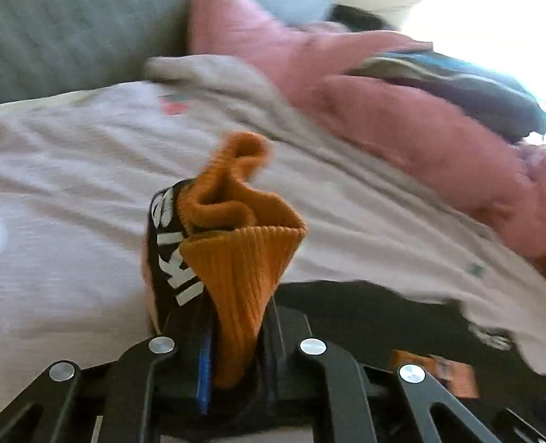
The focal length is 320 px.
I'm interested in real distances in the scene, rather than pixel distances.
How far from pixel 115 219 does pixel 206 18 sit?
20.58 inches

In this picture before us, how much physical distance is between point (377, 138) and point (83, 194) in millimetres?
469

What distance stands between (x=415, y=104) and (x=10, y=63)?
0.662m

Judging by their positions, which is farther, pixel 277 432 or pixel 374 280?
pixel 374 280

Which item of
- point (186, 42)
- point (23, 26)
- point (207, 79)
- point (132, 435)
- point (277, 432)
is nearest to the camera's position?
point (132, 435)

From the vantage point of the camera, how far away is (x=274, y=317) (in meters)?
0.087

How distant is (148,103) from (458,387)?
20.94 inches

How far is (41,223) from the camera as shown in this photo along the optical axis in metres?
0.216

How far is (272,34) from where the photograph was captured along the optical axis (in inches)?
25.15

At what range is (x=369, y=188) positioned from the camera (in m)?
0.525

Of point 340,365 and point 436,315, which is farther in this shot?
point 436,315

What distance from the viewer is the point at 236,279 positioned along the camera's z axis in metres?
0.080

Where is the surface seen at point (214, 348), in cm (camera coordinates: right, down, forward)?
(-1.5, 3.5, 8.3)

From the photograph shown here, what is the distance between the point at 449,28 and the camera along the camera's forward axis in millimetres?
1900

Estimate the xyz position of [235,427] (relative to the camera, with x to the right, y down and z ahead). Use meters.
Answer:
(-0.019, 0.126, 0.167)

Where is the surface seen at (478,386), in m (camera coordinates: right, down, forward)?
(0.240, 0.188, 0.280)

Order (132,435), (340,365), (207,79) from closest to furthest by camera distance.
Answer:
(132,435), (340,365), (207,79)

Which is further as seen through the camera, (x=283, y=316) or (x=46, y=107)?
(x=46, y=107)

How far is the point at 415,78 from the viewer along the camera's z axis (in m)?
0.580

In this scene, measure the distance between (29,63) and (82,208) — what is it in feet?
0.926

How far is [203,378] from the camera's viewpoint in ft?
0.214

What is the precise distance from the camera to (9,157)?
0.771ft

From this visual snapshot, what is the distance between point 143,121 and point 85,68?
0.638ft
